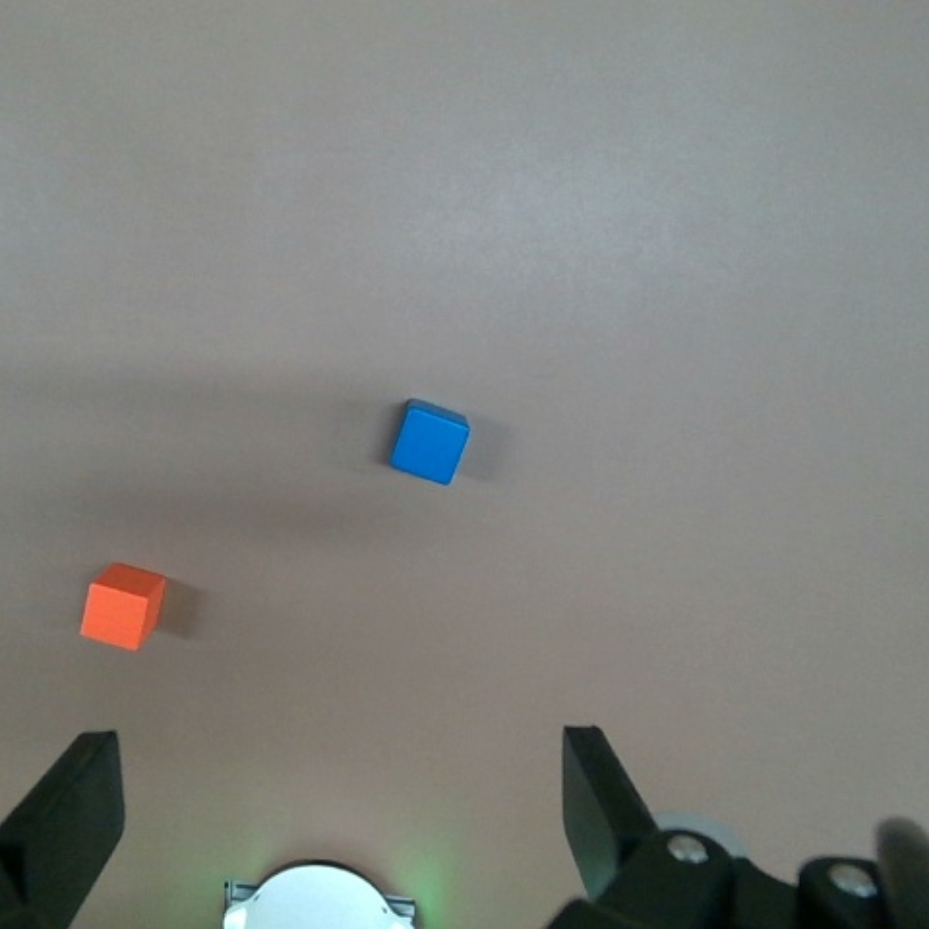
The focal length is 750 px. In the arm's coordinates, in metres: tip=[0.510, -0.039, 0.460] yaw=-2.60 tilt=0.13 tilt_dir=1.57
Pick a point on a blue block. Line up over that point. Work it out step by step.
Blue block: pixel (432, 440)
Where the gripper would land: (408, 423)
Offset right in the image ≈ 0.018 m
Offset up in the image ≈ -0.012 m
Image right, in the arm's axes = (cos(yaw), sin(yaw)) = (cos(-2.60), sin(-2.60)) = (-0.857, -0.516)
Image up, in the arm's axes = (-sin(yaw), cos(yaw)) = (0.516, -0.857)
Move = offset right × image right + offset up × image up = 0.018 × (-0.857, -0.516) + (-0.012) × (0.516, -0.857) = (-0.022, 0.001) m
New position = tip + move = (0.510, -0.039) + (-0.022, 0.001) = (0.488, -0.038) m
Length of the move = √((-0.022)² + 0.001²) = 0.022 m
Lined up before the move (within 0.02 m)? 0.022 ≥ 0.02, so no
